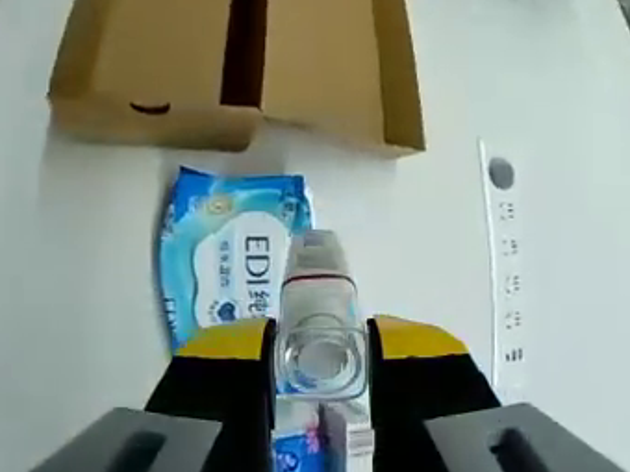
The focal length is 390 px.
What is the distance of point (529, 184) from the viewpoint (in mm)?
424

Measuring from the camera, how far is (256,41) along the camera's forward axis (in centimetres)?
27.3

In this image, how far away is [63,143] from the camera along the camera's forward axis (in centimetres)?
28.5

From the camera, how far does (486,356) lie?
380 millimetres

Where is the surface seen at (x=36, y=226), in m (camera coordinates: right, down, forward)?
(-0.236, 0.006, 0.273)

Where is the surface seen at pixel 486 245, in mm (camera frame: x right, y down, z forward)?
(183, 16, 394)

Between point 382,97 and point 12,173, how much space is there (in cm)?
36.3

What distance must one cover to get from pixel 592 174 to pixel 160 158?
1.853 ft

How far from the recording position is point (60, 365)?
268mm

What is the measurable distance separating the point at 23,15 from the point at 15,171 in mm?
173

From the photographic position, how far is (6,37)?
26.7 centimetres

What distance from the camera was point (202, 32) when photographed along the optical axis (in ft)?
1.076

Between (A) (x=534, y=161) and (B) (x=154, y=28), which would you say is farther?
(A) (x=534, y=161)

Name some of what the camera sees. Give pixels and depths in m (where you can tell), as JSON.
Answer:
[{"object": "socket strip", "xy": [503, 248], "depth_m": 0.400}, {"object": "brown cardboard shoe box", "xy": [321, 26], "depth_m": 0.305}, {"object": "clear bottle", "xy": [317, 284]}, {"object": "blue soft wipes pack", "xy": [226, 261], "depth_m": 0.283}]

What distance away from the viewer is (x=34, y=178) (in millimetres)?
275

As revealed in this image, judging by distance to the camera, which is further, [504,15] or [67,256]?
[504,15]

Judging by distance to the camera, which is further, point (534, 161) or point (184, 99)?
point (534, 161)

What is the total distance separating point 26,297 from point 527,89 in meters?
0.618
